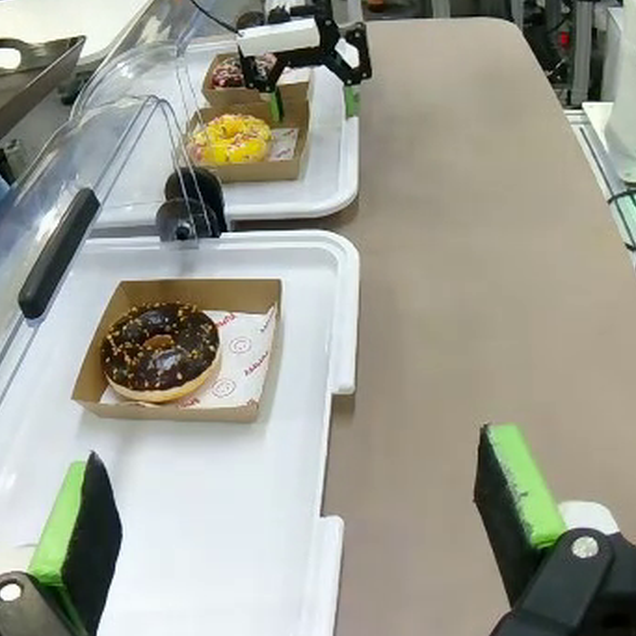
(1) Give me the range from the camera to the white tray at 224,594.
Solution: The white tray at 224,594 appears at a camera distance of 14.7 in.
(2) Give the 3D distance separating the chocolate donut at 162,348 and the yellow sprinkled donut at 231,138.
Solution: In the real scene, the chocolate donut at 162,348 and the yellow sprinkled donut at 231,138 are separated by 12.0 in, point to point.
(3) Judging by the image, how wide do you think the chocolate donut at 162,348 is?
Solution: The width of the chocolate donut at 162,348 is 3.6 in.
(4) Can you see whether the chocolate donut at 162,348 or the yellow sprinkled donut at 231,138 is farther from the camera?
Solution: Between the chocolate donut at 162,348 and the yellow sprinkled donut at 231,138, the one lying at greater depth is the yellow sprinkled donut.
